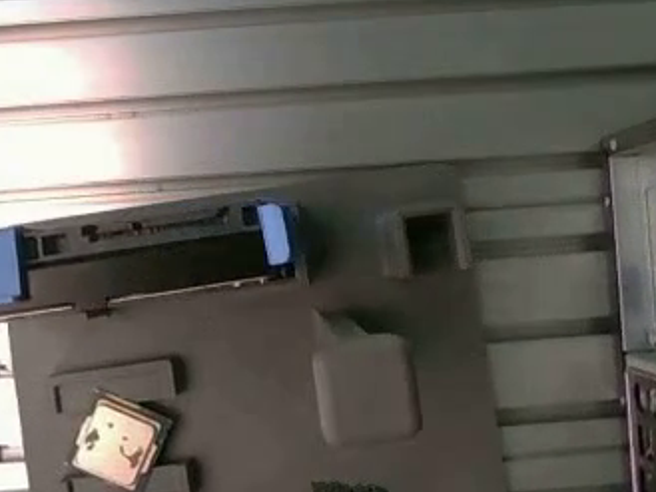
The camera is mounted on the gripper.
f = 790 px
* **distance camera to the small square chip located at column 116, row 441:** 34.9 cm
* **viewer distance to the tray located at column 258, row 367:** 36.5 cm
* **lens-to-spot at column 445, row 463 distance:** 37.3 cm
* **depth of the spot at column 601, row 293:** 38.3 cm
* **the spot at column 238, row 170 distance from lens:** 37.4 cm
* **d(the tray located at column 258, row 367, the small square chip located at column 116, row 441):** 7.1 cm
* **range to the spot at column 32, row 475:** 35.8 cm
